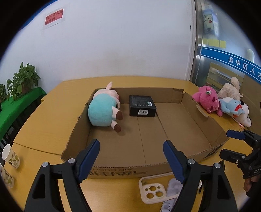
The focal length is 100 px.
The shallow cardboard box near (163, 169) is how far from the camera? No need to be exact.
It's 18 centimeters away.
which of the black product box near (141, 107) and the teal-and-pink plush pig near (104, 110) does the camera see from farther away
The black product box, by depth.
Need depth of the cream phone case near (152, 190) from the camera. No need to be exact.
Depth: 16 centimeters.
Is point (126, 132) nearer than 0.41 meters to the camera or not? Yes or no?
yes
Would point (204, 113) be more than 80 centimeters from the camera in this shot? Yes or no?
no
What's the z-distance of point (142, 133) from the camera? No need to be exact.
About 32 centimeters from the camera.
